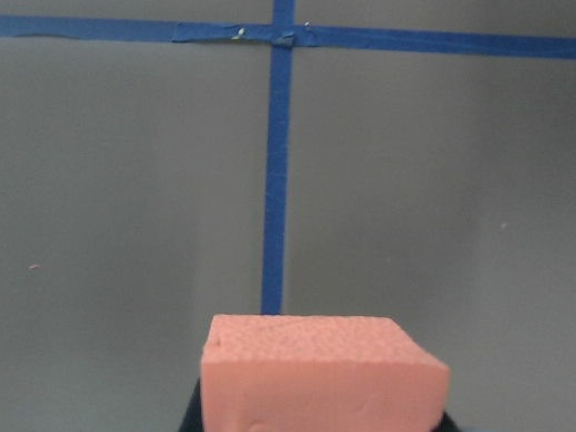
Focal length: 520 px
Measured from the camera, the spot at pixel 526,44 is 0.244 meters away.
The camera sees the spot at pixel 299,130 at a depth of 0.241 meters.
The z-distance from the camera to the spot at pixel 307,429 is 0.118 meters.
